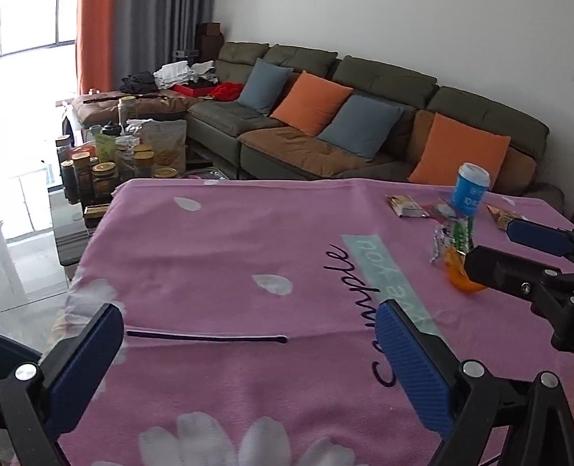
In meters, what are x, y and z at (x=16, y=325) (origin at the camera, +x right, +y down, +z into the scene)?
(-1.013, 0.381, 0.825)

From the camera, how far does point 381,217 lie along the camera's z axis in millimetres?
402

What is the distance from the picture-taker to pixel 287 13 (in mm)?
2178

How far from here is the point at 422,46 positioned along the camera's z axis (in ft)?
4.978

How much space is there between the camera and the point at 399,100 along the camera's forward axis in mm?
1556

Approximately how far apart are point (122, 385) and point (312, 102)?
184.0 centimetres

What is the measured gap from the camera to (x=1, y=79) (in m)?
2.156

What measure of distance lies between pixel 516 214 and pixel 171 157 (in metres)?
1.017

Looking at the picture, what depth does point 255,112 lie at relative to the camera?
204.0 cm

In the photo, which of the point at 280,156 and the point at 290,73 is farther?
the point at 290,73

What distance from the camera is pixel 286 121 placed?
1861mm

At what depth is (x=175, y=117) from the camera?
208.2 centimetres

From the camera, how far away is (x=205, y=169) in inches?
44.26

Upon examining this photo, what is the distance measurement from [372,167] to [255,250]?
1.215 meters

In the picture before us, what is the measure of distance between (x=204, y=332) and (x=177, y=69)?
9.333 ft

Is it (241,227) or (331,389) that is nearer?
(331,389)

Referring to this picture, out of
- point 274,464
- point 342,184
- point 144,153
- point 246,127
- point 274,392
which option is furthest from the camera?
point 246,127

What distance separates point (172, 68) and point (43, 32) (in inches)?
79.60

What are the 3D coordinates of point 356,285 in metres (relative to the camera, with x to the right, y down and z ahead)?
(0.066, 0.049, 0.288)

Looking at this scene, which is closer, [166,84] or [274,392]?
[274,392]

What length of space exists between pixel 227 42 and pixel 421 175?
2.343 m

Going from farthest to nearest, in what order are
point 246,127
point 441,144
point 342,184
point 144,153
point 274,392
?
1. point 246,127
2. point 441,144
3. point 144,153
4. point 342,184
5. point 274,392

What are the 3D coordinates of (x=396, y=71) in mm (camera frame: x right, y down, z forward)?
(666, -925, 1582)
